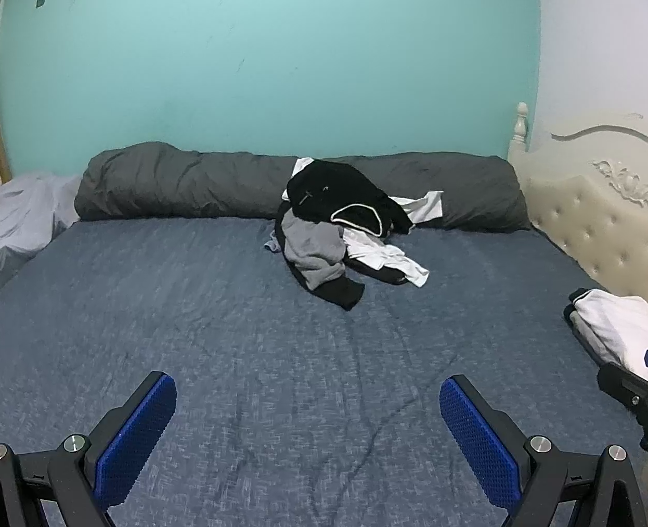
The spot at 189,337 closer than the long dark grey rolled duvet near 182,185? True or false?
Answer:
True.
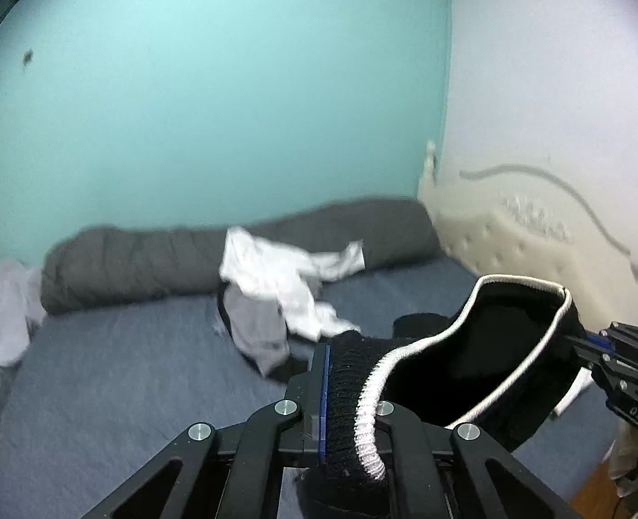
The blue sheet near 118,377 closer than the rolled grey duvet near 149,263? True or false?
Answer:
True.
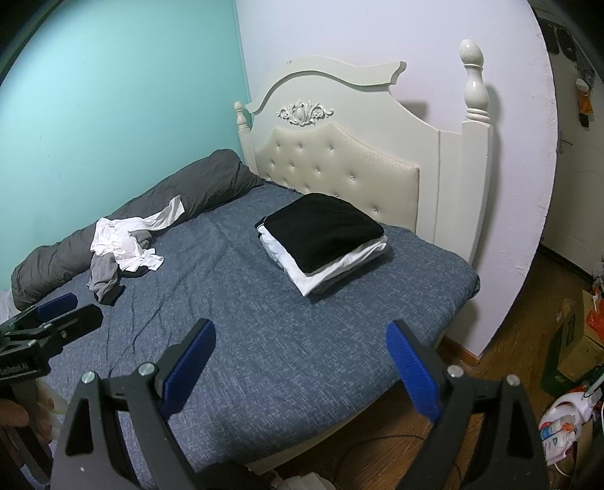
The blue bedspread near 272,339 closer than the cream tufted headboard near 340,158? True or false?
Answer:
True.
